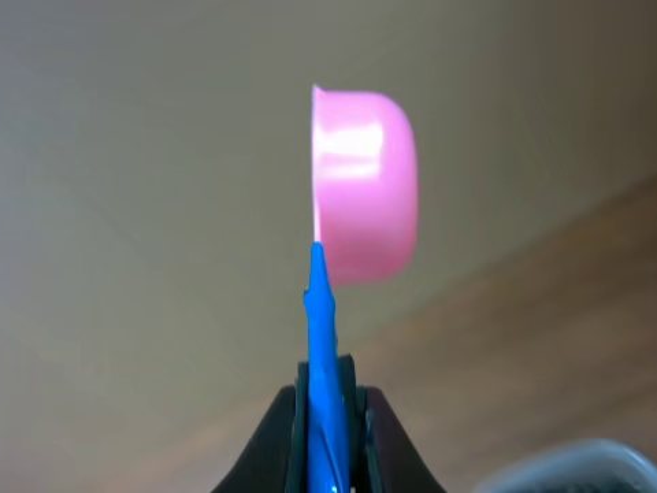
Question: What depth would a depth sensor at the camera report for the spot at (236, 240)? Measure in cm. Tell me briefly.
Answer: The camera is 55.0 cm from the spot at (236, 240).

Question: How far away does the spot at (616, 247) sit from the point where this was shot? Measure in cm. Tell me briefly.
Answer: I'd estimate 55.3 cm.

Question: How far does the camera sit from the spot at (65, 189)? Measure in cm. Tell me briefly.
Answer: 48.1 cm or so.

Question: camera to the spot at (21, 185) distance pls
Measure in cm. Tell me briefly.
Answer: 47.1 cm or so.

